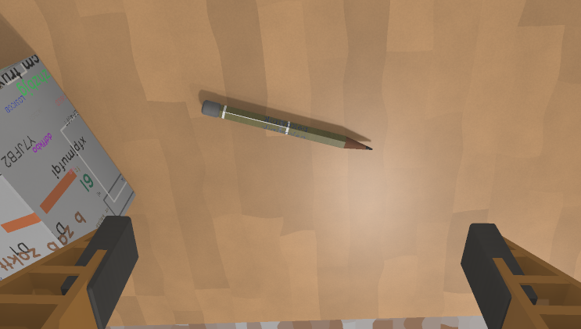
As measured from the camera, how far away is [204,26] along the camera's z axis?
0.221 meters

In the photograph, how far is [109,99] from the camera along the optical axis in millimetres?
244

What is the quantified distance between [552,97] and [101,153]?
0.242 m

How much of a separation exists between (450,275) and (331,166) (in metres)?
0.117

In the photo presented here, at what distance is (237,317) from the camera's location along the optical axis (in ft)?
1.087

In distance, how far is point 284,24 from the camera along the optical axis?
0.719 ft

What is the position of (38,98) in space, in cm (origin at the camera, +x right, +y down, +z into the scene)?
(-12.1, -3.2, 22.4)

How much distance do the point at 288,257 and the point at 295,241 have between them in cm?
1.4

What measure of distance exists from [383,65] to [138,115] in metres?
0.132

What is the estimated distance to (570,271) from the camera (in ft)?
0.971

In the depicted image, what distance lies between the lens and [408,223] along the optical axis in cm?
28.0

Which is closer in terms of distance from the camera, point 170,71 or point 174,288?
point 170,71

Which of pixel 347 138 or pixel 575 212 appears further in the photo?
pixel 575 212

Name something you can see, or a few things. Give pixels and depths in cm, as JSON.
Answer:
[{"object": "pencil", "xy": [279, 126], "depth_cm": 24.0}, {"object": "box", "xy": [31, 173], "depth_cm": 20.5}]

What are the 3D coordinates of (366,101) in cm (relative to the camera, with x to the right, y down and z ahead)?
(4.0, -3.3, 23.9)

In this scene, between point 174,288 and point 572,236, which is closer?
point 572,236

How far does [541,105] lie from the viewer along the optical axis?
0.236 metres

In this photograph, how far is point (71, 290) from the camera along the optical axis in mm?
101
